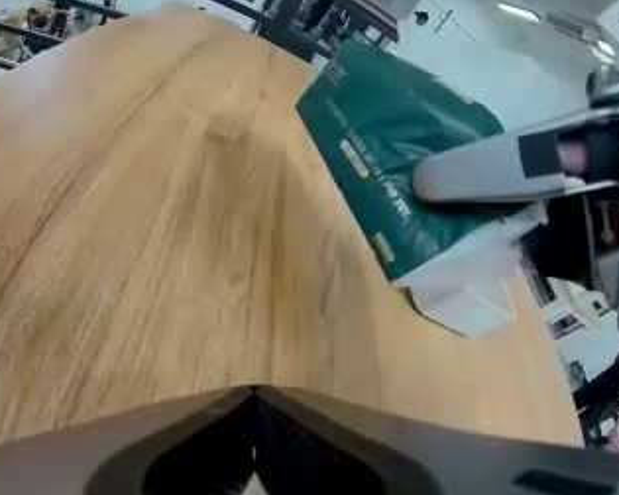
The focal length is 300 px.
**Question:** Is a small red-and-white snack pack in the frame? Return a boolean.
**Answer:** false

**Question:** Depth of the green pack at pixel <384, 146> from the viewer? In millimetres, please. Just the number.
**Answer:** 175

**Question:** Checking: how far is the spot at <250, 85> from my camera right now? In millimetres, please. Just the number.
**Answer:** 413

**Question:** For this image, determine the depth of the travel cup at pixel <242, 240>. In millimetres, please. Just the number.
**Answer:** no travel cup visible

